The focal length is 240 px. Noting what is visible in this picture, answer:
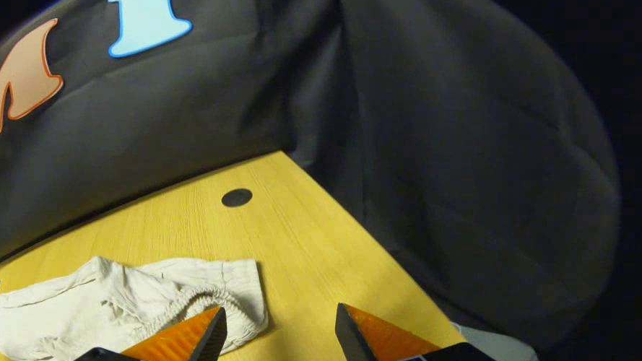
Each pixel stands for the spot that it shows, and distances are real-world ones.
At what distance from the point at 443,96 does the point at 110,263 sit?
0.661m

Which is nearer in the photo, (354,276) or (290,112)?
(354,276)

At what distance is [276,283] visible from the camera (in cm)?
23.6

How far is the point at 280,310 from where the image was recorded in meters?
0.203

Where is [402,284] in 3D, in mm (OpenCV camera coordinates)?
(103, 133, 238)

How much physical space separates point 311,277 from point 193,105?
0.364m

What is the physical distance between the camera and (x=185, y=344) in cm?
6.8

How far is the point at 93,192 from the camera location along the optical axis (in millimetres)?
280

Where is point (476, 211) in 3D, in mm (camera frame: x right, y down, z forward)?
(347, 59, 425)

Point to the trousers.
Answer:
(103, 307)

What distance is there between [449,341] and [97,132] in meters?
0.604

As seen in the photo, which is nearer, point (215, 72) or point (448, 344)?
point (448, 344)

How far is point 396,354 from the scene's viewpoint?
7.1 cm

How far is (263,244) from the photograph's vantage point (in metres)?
0.290

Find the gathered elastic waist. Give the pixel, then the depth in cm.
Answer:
(197,299), 16.5 cm

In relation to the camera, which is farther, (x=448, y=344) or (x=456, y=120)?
(x=456, y=120)

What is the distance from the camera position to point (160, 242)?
27.8 centimetres

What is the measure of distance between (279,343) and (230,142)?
0.406 metres

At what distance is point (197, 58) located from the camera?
11.95 inches
